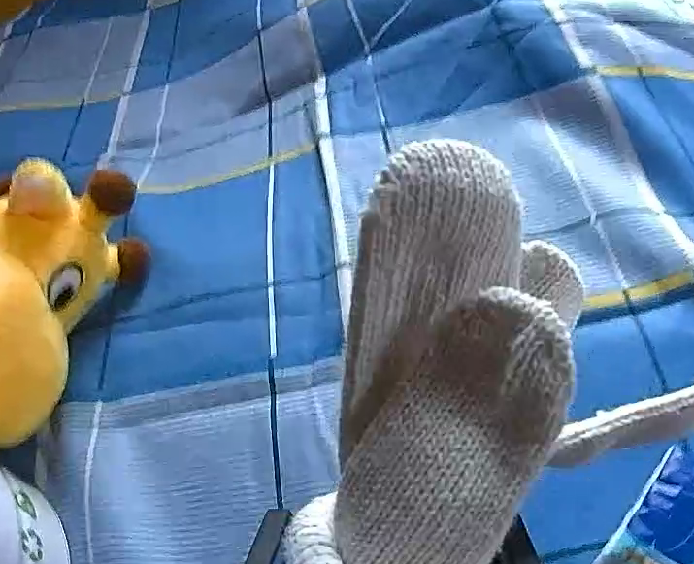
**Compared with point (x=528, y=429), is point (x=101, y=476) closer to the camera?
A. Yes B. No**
B

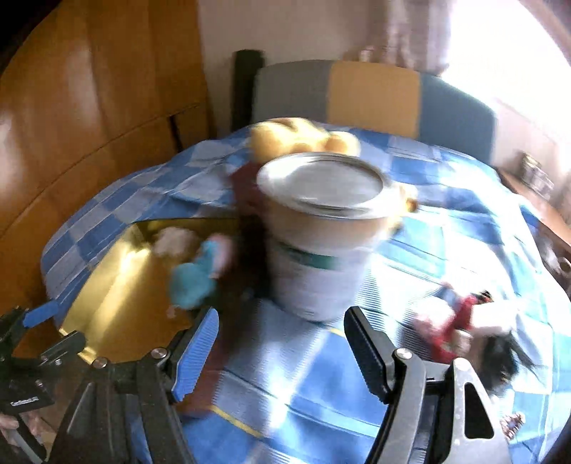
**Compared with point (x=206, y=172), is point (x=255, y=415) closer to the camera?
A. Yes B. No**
A

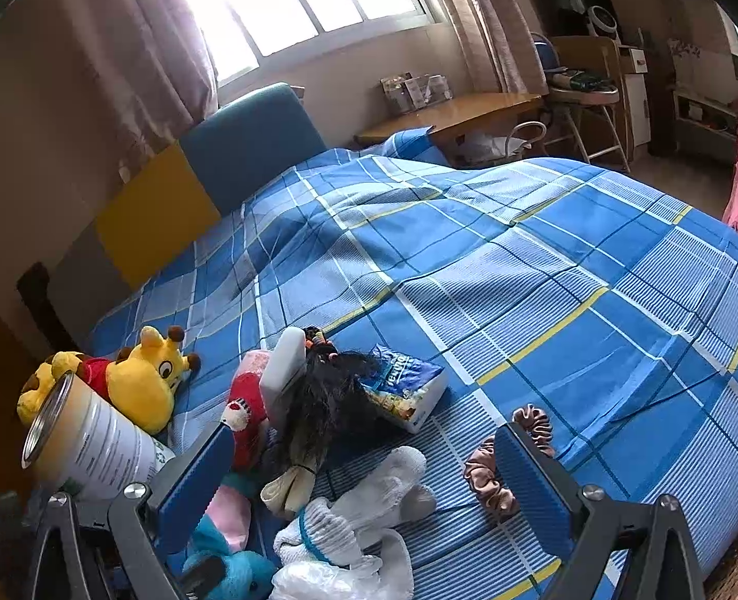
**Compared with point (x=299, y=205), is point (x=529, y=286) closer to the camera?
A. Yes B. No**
A

